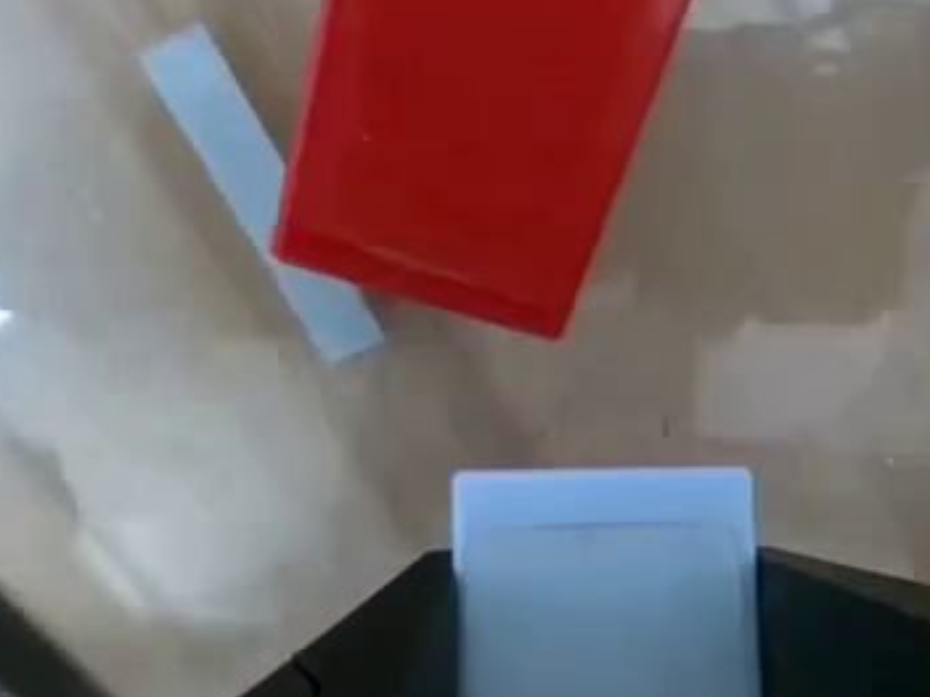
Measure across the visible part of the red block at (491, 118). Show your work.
Real size ≈ 3.5 cm
Opposite edges: (311, 69), (632, 158)
Apparent size = √((632 − 311)² + (158 − 69)²) = 333 px
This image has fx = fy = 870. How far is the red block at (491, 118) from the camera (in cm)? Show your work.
Distance from the camera = focal length × real size ÷ apparent size = 870 × 3.5 ÷ 333 = 9.1 cm
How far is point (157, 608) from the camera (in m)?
0.144
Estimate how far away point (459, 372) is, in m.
0.124
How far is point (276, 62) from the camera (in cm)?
10.4
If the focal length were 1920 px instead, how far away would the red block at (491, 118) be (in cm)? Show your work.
Distance from the camera = focal length × real size ÷ apparent size = 1920 × 3.5 ÷ 333 = 20.2 cm
